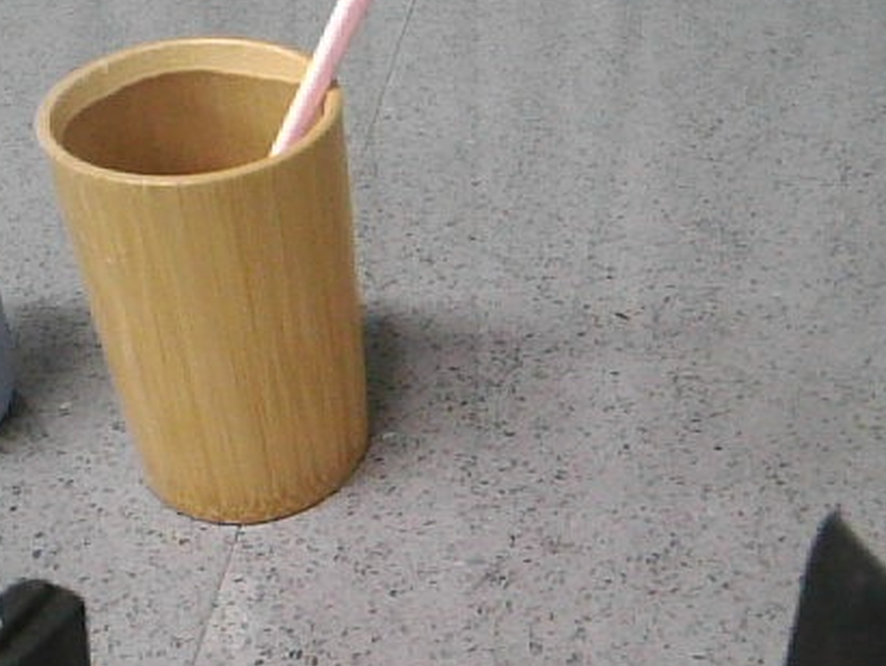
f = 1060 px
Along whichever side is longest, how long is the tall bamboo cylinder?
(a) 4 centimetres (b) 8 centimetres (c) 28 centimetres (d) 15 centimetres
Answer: d
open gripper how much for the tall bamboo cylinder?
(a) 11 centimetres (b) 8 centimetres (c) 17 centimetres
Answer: b
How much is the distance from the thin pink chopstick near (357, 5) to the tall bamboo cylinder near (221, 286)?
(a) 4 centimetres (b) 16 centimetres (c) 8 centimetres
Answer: c
